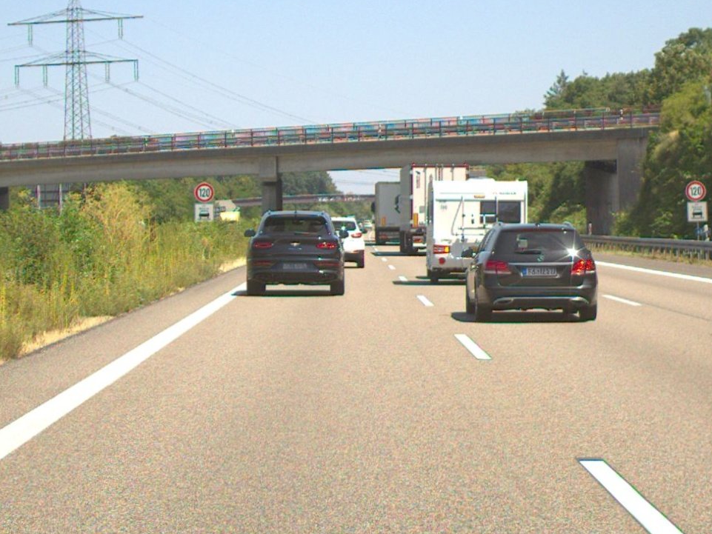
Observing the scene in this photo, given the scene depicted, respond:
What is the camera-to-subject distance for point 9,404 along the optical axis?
20.5m

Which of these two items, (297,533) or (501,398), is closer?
(297,533)

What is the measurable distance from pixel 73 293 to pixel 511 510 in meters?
22.5

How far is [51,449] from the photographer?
54.5 feet

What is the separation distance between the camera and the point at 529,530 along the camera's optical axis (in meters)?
12.4

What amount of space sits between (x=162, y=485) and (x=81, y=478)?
25.5 inches

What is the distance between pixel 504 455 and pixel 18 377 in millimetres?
8608

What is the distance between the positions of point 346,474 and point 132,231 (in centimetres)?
3456

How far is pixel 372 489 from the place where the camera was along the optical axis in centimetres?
1425

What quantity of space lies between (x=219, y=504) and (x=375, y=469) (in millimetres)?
2019

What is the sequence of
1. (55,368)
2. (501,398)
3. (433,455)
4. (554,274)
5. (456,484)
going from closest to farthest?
1. (456,484)
2. (433,455)
3. (501,398)
4. (55,368)
5. (554,274)

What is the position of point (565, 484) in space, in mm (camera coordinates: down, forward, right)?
(1233, 14539, 1200)

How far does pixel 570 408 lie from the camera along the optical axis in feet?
66.8

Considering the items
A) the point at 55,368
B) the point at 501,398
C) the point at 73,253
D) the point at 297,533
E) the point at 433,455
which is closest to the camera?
the point at 297,533

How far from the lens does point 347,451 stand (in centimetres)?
1648

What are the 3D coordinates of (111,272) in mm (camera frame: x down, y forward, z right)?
(84, 42591, -4101)

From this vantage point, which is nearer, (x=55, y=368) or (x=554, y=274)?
(x=55, y=368)

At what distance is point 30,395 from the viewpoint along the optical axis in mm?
21633

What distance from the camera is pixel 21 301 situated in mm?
30877

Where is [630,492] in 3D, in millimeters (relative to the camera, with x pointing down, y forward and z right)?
(1239, 14059, 1517)

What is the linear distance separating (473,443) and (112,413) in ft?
11.8

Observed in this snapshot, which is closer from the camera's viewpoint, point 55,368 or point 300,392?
point 300,392

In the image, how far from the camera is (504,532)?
1229 cm
